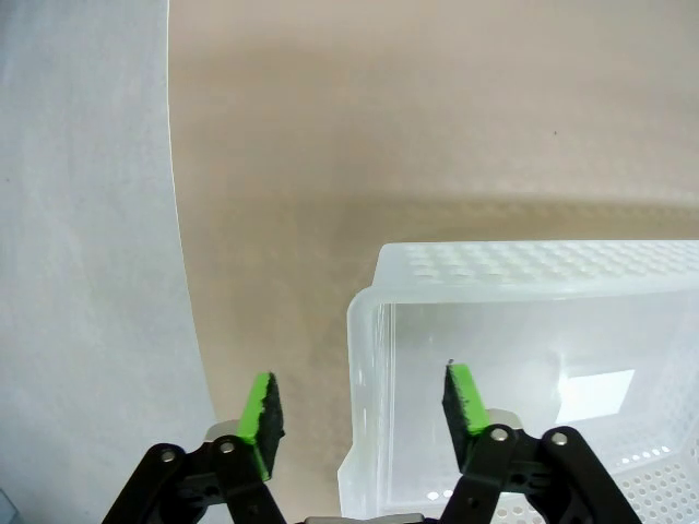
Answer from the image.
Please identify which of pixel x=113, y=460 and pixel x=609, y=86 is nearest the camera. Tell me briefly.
Pixel x=609, y=86 is in front.

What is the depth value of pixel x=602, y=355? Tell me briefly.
Roughly 18.8 centimetres.

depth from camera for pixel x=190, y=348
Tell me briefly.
It's 122.1 centimetres away.

